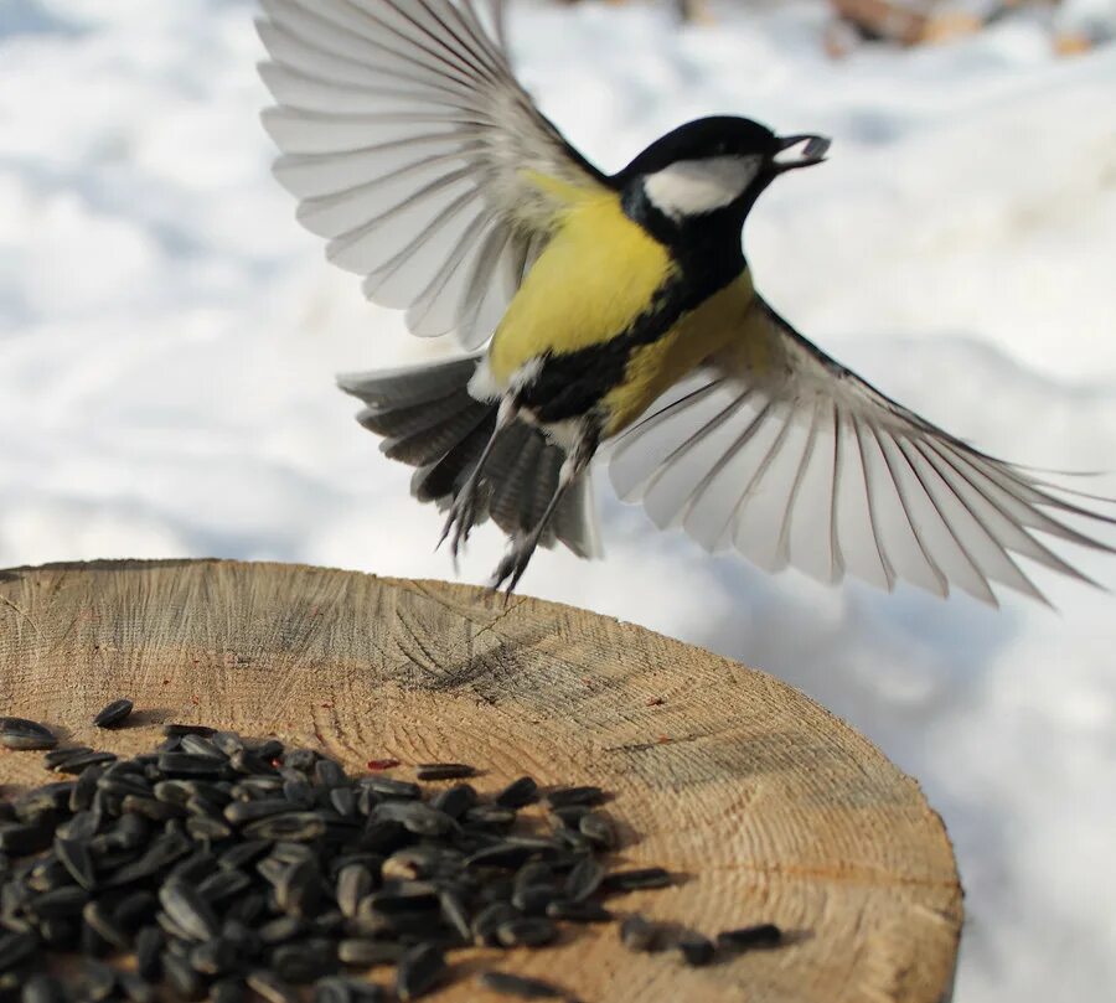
The physical length of the black seed at 518,986 comes to roughly 0.012 m.
Measured from the camera, the black seed at 518,986 is 0.302 m away.
